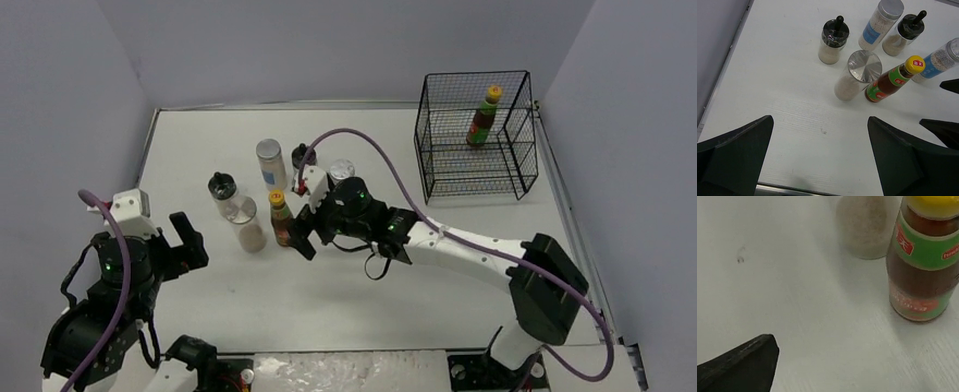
### Pixel (720, 316) — depth?
Options: 0.62 m | 1.15 m | 0.18 m | 0.34 m
0.34 m

### Checking: how far is pixel (836, 274) from my camera right now?
Options: 0.16 m | 0.33 m | 0.68 m
0.33 m

### please estimate depth for pixel (786, 215)
Options: 0.74 m | 0.51 m | 0.36 m
0.36 m

### what is distance of pixel (789, 370) to the camera
Options: 0.46 m | 0.14 m | 0.31 m | 0.21 m
0.31 m

### Give the depth of pixel (805, 311) relative to the camera.
Options: 0.19 m | 0.96 m | 0.32 m | 0.56 m
0.32 m

### Please verify whether the lens is less than 0.2 m from pixel (881, 293).
Options: No | Yes
No

### Q: distance between pixel (881, 293) and pixel (813, 351)?
Options: 0.05 m | 0.03 m | 0.08 m | 0.02 m
0.08 m

### Depth of pixel (813, 351) from the viewer?
Options: 0.18 m | 0.31 m
0.31 m

